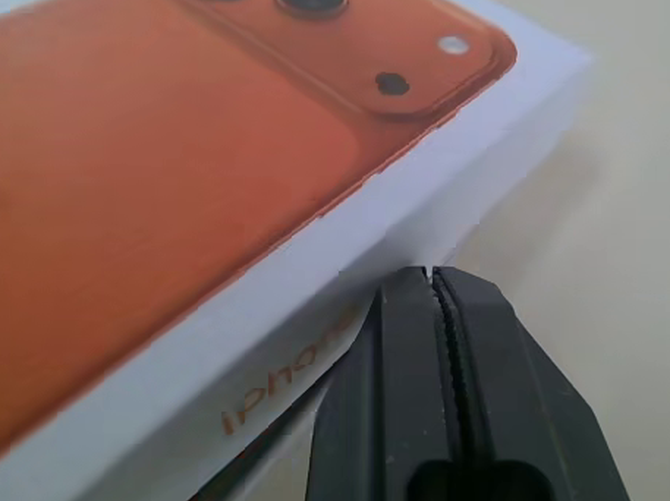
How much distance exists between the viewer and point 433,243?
106 mm

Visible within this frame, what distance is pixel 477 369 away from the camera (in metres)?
0.065

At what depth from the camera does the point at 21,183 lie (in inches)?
3.63

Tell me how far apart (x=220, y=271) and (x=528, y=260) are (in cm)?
8.7

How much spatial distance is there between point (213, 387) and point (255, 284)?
1.5 cm

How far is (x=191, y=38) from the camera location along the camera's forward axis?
116mm

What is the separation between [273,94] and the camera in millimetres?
106

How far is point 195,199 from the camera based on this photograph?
0.298 feet

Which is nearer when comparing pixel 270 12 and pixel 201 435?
pixel 201 435

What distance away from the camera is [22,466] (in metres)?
0.069

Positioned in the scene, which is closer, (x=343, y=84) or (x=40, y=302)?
(x=40, y=302)

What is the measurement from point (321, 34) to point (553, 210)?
0.076 metres

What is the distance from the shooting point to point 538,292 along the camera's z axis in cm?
13.7

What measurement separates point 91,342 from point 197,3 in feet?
0.259

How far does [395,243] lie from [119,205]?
43 millimetres

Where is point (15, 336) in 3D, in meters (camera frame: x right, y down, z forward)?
(-0.041, 0.011, 0.077)

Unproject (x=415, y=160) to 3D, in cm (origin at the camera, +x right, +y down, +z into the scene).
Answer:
(1.4, -1.5, 9.7)

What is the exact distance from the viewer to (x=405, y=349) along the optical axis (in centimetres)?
7.0

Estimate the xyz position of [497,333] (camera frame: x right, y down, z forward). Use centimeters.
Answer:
(2.0, 1.0, 7.1)

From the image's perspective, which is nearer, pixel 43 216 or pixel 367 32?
pixel 43 216
